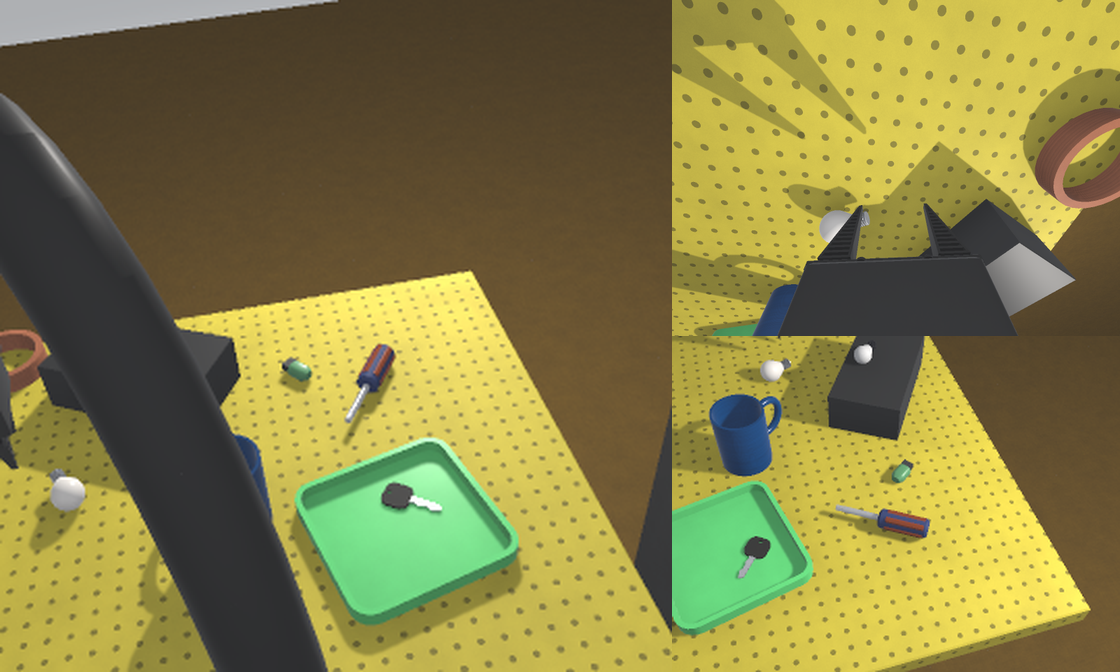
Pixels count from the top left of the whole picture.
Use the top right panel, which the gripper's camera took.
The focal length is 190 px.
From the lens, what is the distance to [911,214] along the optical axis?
211 mm

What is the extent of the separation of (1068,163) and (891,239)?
0.185 metres

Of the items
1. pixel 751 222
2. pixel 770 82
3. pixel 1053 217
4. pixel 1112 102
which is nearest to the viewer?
pixel 770 82

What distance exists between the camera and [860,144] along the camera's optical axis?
0.168 m

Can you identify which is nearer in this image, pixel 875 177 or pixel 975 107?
pixel 975 107

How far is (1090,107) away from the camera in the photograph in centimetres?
16.6

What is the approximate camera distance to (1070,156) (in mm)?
160

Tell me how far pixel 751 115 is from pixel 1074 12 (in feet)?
0.797

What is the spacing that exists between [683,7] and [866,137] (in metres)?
0.134

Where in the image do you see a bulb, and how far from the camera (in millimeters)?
[836, 222], 177 millimeters

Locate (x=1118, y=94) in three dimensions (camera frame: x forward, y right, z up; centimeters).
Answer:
(16.3, 18.7, 6.2)

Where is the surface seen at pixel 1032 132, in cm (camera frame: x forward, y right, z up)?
(17.3, 12.3, 3.2)

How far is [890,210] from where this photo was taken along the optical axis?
20.5 cm

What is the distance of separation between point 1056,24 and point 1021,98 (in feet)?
0.165

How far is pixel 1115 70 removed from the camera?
15.3cm

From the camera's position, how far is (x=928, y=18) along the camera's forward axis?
12.8 cm

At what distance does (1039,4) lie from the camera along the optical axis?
0.422 feet

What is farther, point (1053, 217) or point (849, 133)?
point (1053, 217)
